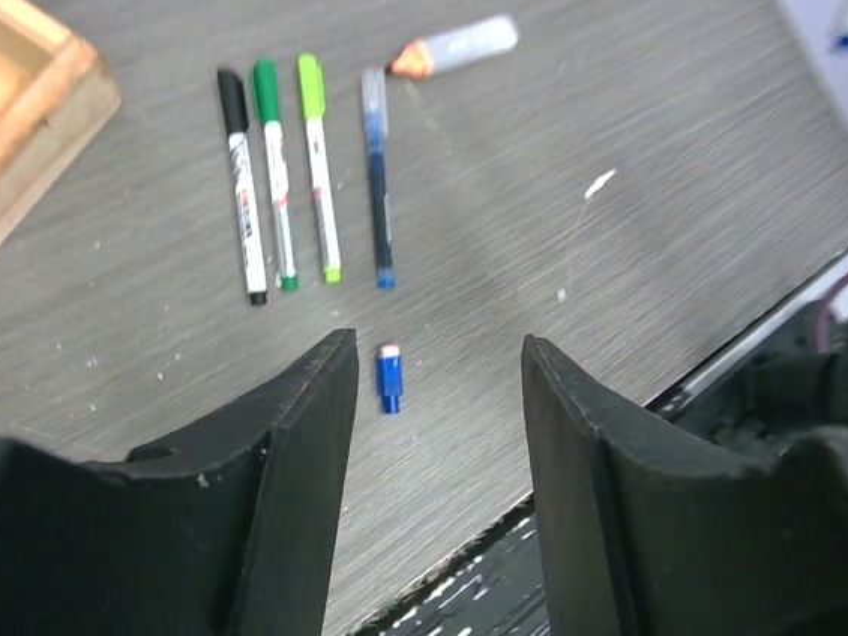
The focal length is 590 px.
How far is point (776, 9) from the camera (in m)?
0.532
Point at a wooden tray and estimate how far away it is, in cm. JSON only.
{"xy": [41, 89], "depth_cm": 26.8}
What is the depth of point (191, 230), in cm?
33.1
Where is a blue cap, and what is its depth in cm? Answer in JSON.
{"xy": [387, 362], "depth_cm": 34.4}
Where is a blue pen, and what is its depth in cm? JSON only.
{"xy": [374, 77], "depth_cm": 37.9}
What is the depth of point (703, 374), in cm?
42.7
